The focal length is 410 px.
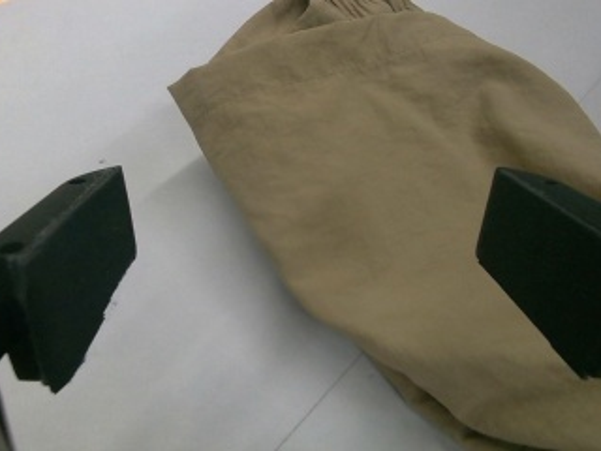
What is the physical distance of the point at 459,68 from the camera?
0.18 metres

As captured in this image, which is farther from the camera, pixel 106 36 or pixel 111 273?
pixel 106 36

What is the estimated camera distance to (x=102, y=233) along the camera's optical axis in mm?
81

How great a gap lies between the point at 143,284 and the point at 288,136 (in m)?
0.09

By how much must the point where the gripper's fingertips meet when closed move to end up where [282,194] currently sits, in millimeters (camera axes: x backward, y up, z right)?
(-50, 7, -6)

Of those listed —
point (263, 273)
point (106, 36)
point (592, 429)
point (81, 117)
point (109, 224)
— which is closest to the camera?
point (109, 224)

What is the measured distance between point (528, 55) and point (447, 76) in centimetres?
16.4

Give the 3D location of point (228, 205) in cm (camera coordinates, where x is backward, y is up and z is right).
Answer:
(-20.3, 1.0, -3.6)

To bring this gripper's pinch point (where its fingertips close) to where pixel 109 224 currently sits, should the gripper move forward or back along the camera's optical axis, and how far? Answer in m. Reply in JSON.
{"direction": "back", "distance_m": 0.024}

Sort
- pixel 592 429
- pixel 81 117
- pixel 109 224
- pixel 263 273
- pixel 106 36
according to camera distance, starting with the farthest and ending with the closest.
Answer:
1. pixel 106 36
2. pixel 81 117
3. pixel 263 273
4. pixel 592 429
5. pixel 109 224

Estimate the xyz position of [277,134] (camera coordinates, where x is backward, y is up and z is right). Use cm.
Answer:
(-16.1, 3.6, -0.9)

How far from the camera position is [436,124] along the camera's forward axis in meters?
0.18

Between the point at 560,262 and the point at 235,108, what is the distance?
122 mm

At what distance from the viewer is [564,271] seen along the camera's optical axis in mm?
77

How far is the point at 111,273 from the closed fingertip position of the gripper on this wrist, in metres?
0.05

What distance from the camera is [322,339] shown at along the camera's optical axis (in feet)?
0.59

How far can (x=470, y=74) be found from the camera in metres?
0.18

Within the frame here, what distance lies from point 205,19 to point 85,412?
0.24 meters

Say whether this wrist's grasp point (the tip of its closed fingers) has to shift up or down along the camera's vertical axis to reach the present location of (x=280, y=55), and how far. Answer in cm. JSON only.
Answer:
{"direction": "up", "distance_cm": 6.4}

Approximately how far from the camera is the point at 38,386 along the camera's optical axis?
15.1cm

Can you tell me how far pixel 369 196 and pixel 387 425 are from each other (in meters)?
0.09

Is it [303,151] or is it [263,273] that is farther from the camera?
[263,273]

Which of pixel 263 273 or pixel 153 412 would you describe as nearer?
pixel 153 412

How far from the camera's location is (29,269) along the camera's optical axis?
0.06m

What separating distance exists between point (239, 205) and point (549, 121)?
5.65 inches

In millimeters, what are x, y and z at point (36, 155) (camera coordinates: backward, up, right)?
(-199, 36, -134)

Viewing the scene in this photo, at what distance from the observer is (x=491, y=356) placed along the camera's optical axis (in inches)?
5.90
